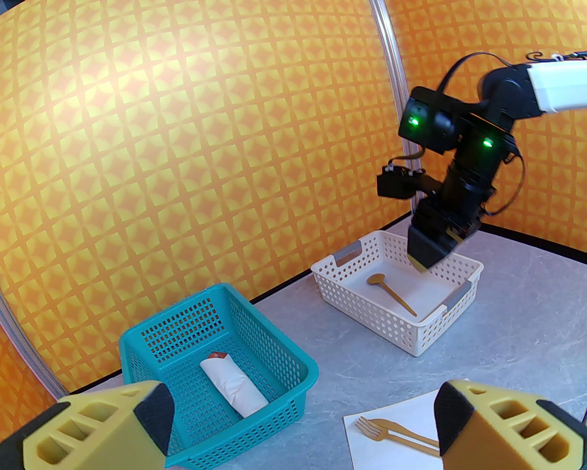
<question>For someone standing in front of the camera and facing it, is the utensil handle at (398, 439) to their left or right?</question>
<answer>Left</answer>
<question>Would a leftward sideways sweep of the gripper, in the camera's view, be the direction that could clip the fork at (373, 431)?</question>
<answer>No</answer>
